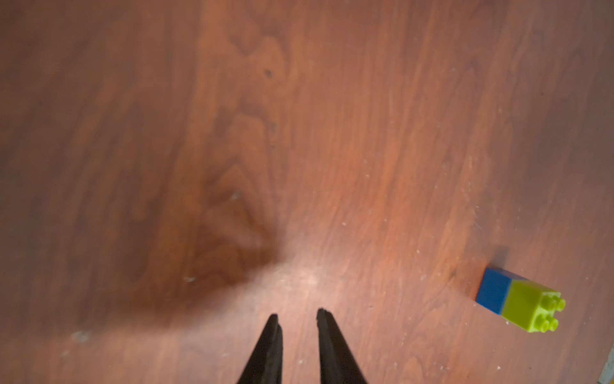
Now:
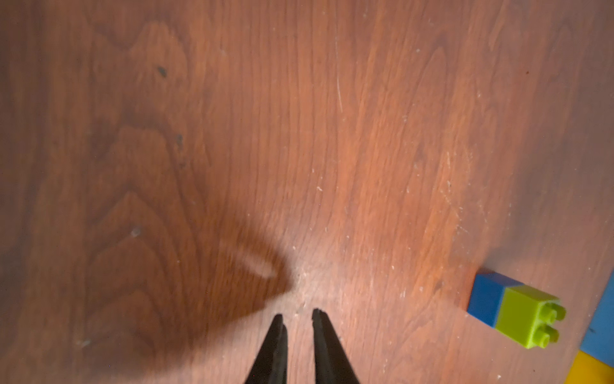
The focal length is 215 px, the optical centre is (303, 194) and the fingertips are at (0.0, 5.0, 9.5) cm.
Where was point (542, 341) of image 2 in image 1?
[543, 326]
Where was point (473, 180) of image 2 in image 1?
[490, 183]
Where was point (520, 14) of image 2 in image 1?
[539, 44]
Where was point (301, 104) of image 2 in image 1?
[361, 106]
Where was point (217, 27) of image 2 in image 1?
[309, 43]
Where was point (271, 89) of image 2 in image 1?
[341, 93]
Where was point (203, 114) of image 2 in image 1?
[292, 109]
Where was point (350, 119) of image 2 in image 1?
[396, 122]
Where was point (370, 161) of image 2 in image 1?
[408, 158]
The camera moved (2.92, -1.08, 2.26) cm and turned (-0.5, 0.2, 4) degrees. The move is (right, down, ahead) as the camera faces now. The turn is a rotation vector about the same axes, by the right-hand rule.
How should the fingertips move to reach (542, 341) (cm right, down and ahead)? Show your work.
In image 1: (543, 326)
Lens distortion: small
Without the rotation = (543, 326) rotated by (0.5, -0.2, -4) degrees = (549, 306)
Disparity in y = 306 - 341 = -35 px
Pixels from centre = 306 - 194 = 112 px
Depth = (focal length · move down - pixels from centre · move ahead) / disparity = (215 · (-1.08) - 112 · 2.26) / (-35) = (-232.2 - 253.12) / (-35) = -485.32 / (-35) = 13.9 cm
Right of the camera ≈ 15.5 cm
Down from the camera ≈ 8.9 cm
Offset = (right, down, depth) - fingertips = (15.5, 8.9, 13.9) - (0.0, 5.0, 9.5) = (15.5, 3.9, 4.4) cm
Between the fingers? no
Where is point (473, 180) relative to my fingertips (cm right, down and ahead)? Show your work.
In image 1: (490, 183)
Lens distortion: small
Without the rotation = (490, 183) rotated by (0.5, -0.2, -4) degrees = (488, 168)
Disparity in x = 488 - 473 = 15 px
Pixels from centre = 488 - 303 = 185 px
Depth = (focal length · move right - pixels from centre · move ahead) / disparity = (215 · 2.92 - 185 · 2.26) / 15 = (627.8 - 418.1) / 15 = 209.7 / 15 = 14.0 cm
Right of the camera = (x - centre x) · depth / focal length = (473 - 303) · 14.0 / 215 = 11.1 cm
Down from the camera = (y - centre y) · depth / focal length = (180 - 194) · 14.0 / 215 = -0.9 cm
Offset = (right, down, depth) - fingertips = (11.1, -0.9, 14.0) - (0.0, 5.0, 9.5) = (11.1, -5.9, 4.5) cm
Between the fingers? no
